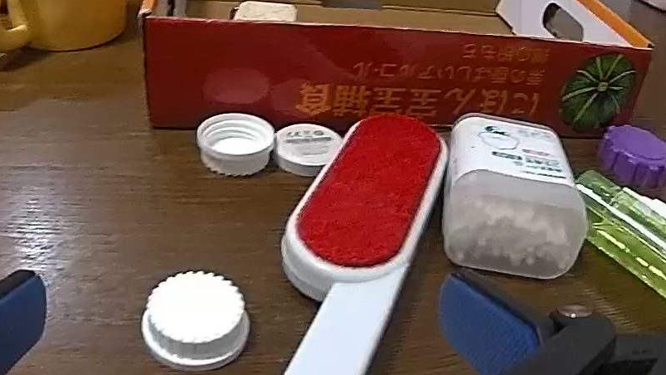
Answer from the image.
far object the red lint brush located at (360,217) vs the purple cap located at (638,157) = purple cap
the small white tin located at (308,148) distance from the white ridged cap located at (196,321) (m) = 0.14
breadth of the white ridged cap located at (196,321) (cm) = 4
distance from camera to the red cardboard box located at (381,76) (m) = 0.35
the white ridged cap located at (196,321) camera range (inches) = 9
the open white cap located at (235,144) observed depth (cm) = 33
